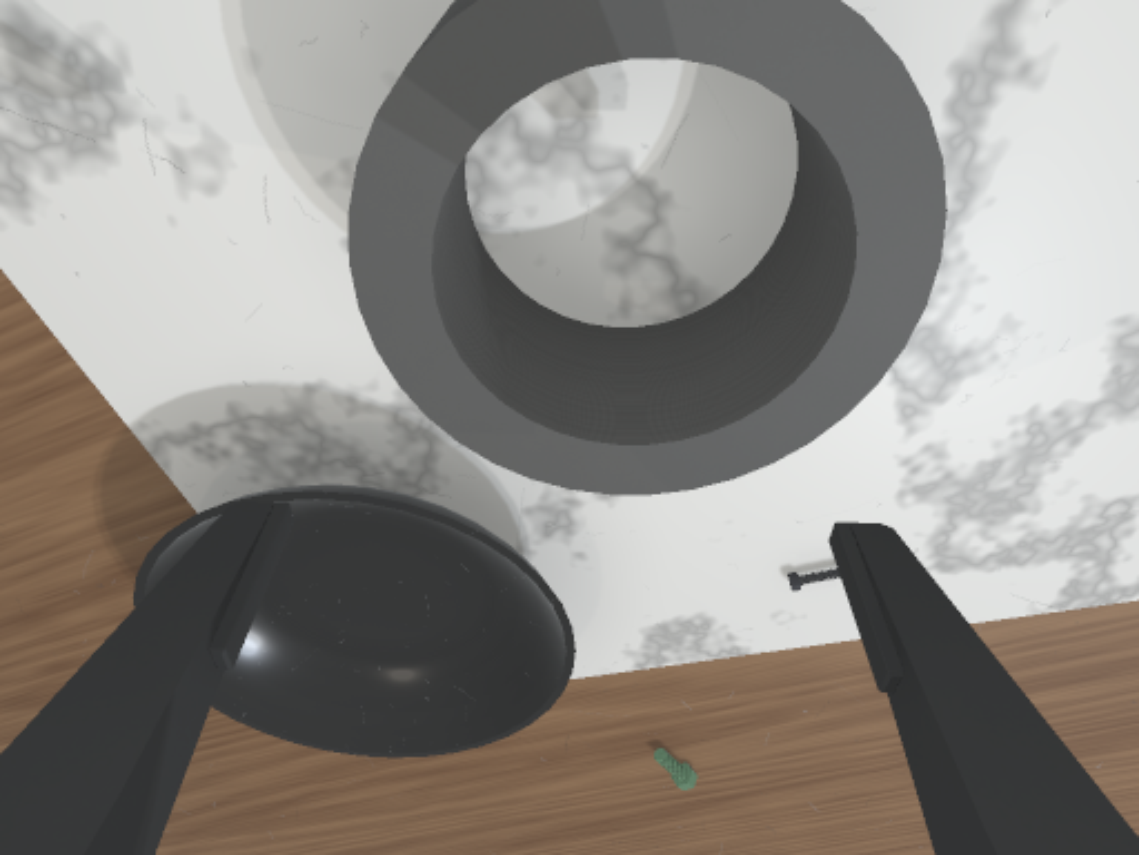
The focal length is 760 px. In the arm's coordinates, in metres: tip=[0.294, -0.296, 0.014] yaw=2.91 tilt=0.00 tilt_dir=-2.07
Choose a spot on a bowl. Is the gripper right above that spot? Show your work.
Bowl: at (388, 629)
Where the gripper would land: (570, 291)
Error right in the picture ≈ -0.061 m
Error up in the picture ≈ -0.137 m
Picture right, in the arm's axes = (cos(yaw), sin(yaw)) = (cos(2.91), sin(2.91)) = (-0.973, 0.230)
Picture up, in the arm's axes = (-sin(yaw), cos(yaw)) = (-0.230, -0.973)
Move = error right × picture right + error up × picture up = -0.061 × (-0.973, 0.230) + (-0.137) × (-0.230, -0.973) = (0.091, 0.119) m
Target = tip + move = (0.294, -0.296) + (0.091, 0.119) = (0.385, -0.177) m
Distance to move = √(0.091² + 0.119²) = 0.150 m
Lined up (within 0.02 m)? 0.150 ≥ 0.02, so no
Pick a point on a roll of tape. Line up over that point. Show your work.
Roll of tape: at (704, 361)
Where the gripper would land: (570, 291)
Error right in the picture ≈ 0.032 m
Error up in the picture ≈ -0.005 m
Picture right, in the arm's axes = (cos(yaw), sin(yaw)) = (cos(2.91), sin(2.91)) = (-0.973, 0.230)
Picture up, in the arm's axes = (-sin(yaw), cos(yaw)) = (-0.230, -0.973)
Move = error right × picture right + error up × picture up = 0.032 × (-0.973, 0.230) + (-0.005) × (-0.230, -0.973) = (-0.030, 0.012) m
Target = tip + move = (0.294, -0.296) + (-0.030, 0.012) = (0.264, -0.284) m
Distance to move = √((-0.030)² + 0.012²) = 0.032 m
Lined up before moving (within 0.02 m)? 0.032 ≥ 0.02, so no
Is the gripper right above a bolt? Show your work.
Bolt: at (810, 577)
Where the gripper would land: (570, 291)
Error right in the picture ≈ 0.084 m
Error up in the picture ≈ -0.102 m
Picture right, in the arm's axes = (cos(yaw), sin(yaw)) = (cos(2.91), sin(2.91)) = (-0.973, 0.230)
Picture up, in the arm's axes = (-sin(yaw), cos(yaw)) = (-0.230, -0.973)
Move = error right × picture right + error up × picture up = 0.084 × (-0.973, 0.230) + (-0.102) × (-0.230, -0.973) = (-0.058, 0.119) m
Target = tip + move = (0.294, -0.296) + (-0.058, 0.119) = (0.236, -0.177) m
Distance to move = √((-0.058)² + 0.119²) = 0.132 m
Lined up (within 0.02 m)? 0.132 ≥ 0.02, so no
